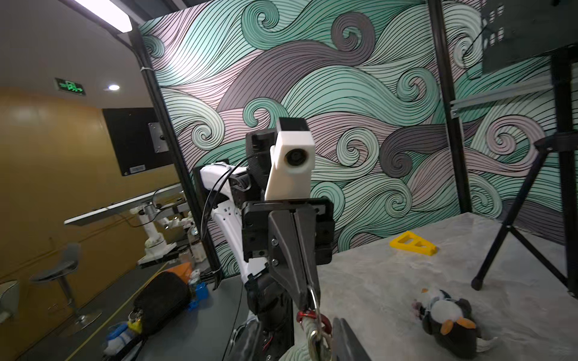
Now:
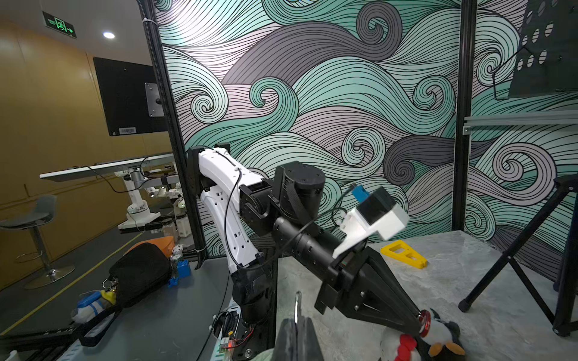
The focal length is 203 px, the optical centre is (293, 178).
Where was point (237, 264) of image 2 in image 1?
[248, 275]
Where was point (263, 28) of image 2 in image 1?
[247, 56]
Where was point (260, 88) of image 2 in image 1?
[252, 109]
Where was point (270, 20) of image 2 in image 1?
[252, 47]
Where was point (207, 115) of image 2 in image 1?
[207, 142]
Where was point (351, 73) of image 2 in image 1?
[334, 80]
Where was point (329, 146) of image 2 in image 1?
[324, 151]
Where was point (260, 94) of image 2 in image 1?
[252, 114]
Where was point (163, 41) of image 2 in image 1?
[160, 83]
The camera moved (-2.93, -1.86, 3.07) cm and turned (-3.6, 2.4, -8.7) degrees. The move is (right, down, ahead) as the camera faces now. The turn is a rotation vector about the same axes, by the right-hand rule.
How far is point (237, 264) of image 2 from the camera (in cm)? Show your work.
Same point in image 1: (248, 275)
Lens distortion: small, but non-square pixels can throw off triangulation
Depth by eye ≈ 44.0 cm
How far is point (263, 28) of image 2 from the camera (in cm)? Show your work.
Same point in image 1: (247, 56)
Lens distortion: small, but non-square pixels can throw off triangulation
Depth by eye ≈ 64.2 cm
